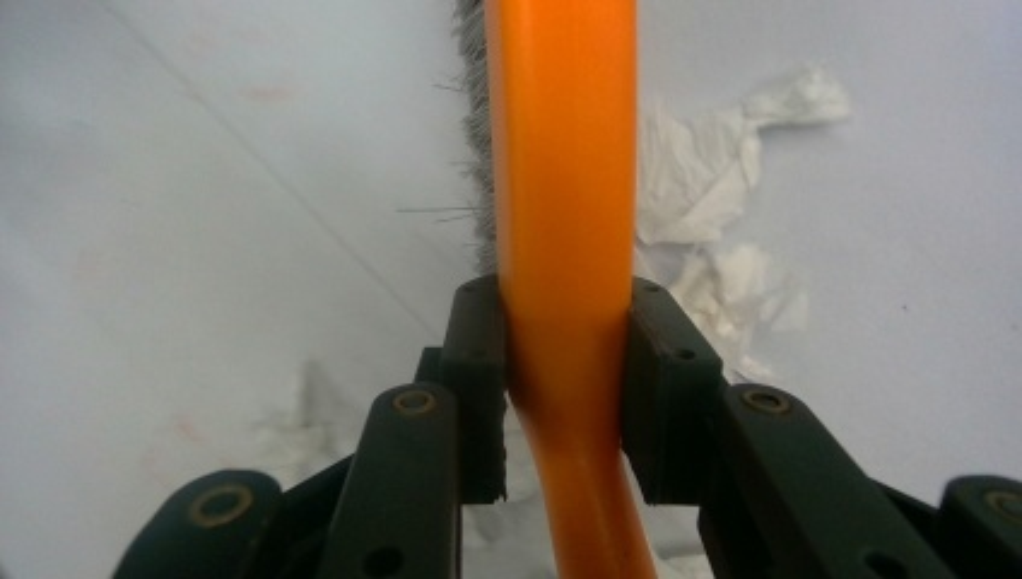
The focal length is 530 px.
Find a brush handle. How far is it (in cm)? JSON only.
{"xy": [558, 42], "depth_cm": 7.9}
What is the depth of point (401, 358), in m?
0.177
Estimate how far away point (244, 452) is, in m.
0.190
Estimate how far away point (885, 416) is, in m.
0.142
